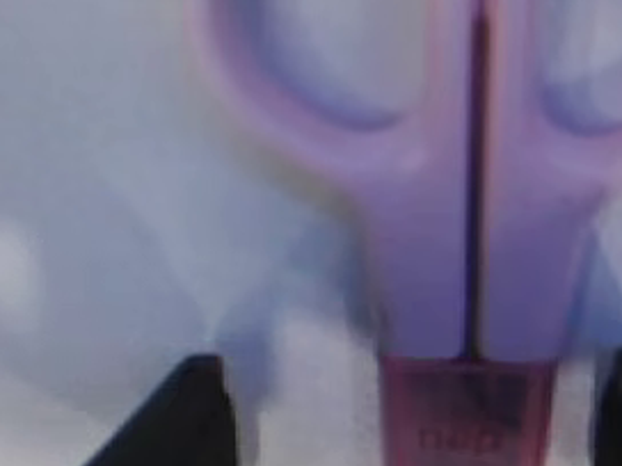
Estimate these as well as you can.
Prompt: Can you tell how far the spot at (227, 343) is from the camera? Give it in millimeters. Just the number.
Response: 122

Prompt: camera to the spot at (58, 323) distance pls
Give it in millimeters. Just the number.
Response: 124

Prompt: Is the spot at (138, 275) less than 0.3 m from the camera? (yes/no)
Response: Yes.

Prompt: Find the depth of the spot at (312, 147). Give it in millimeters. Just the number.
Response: 108

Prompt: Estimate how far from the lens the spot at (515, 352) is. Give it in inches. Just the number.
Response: 4

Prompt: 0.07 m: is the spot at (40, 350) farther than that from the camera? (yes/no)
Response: Yes.

